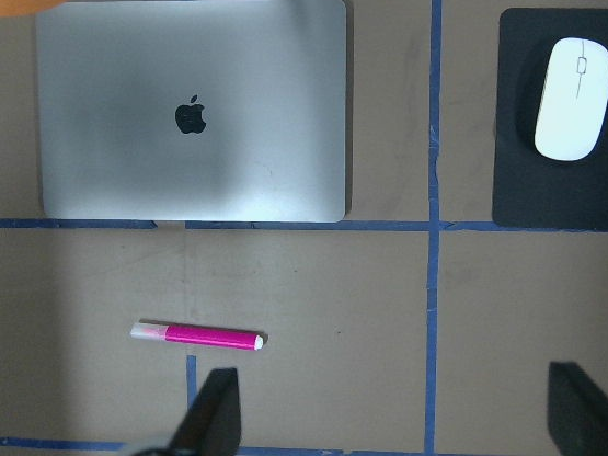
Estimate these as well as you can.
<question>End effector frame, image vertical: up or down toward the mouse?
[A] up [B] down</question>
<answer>A</answer>
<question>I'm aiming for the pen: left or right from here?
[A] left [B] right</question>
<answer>A</answer>
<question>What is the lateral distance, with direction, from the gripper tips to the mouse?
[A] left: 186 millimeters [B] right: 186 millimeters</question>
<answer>B</answer>
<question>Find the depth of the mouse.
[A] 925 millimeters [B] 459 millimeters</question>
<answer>B</answer>
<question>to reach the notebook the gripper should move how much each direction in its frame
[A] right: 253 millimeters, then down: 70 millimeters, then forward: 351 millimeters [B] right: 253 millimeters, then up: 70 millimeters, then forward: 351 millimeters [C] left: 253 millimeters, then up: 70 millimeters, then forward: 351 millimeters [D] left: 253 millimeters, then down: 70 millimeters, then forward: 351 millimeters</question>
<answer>C</answer>
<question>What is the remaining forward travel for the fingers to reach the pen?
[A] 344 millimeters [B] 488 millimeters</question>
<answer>A</answer>
